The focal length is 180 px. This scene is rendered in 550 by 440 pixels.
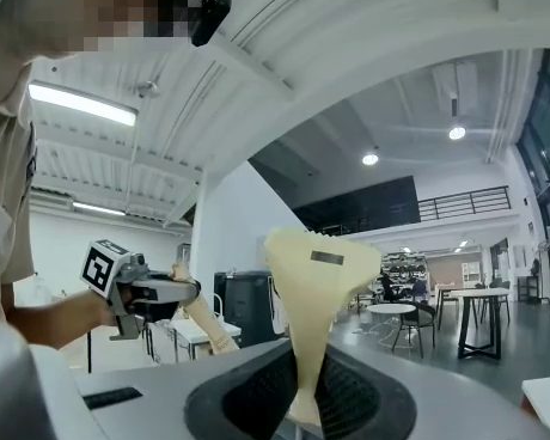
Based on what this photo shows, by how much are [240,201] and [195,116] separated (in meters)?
2.07

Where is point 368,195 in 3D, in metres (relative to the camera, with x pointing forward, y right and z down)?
(7.417, 4.108, -1.204)

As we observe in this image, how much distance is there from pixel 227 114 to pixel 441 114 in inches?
259.38

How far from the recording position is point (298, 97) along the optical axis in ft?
4.73

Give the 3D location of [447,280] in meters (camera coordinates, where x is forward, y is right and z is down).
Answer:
(5.922, 8.188, 2.607)

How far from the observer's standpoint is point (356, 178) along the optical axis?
739.4 cm

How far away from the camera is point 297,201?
963.7 centimetres

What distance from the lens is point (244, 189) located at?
398.0 centimetres

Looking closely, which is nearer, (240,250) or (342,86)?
(342,86)

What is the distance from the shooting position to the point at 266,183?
460.2 cm

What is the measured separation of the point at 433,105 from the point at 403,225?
163.83 inches

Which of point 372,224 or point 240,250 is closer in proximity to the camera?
point 240,250

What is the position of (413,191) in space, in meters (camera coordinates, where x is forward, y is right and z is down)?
(5.875, 5.284, -1.302)

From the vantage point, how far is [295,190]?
9.82 metres

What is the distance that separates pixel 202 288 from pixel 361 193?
7.51 metres

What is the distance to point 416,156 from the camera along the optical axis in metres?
5.62

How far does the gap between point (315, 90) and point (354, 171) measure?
7043 mm

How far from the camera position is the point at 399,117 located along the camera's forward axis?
5.02 metres

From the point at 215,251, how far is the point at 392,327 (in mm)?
3448

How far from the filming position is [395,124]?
17.524 feet

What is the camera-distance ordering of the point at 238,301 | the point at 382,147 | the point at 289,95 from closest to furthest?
the point at 289,95
the point at 238,301
the point at 382,147

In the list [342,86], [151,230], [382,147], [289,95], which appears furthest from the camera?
[382,147]

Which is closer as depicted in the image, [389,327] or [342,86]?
[342,86]
